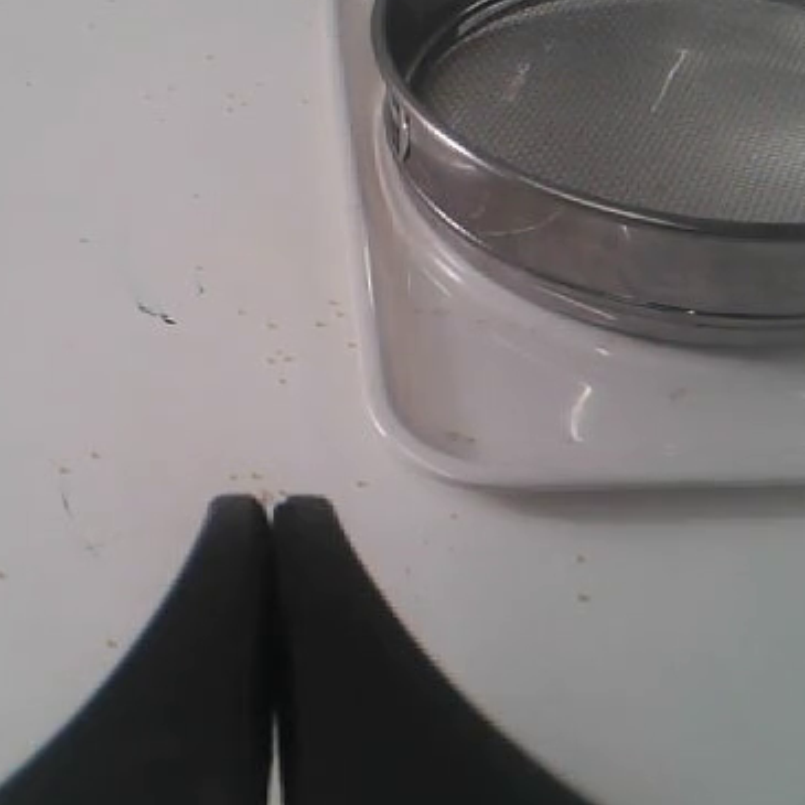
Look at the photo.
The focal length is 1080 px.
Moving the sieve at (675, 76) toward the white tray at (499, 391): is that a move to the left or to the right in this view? left
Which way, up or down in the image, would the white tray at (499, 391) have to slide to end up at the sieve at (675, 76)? up
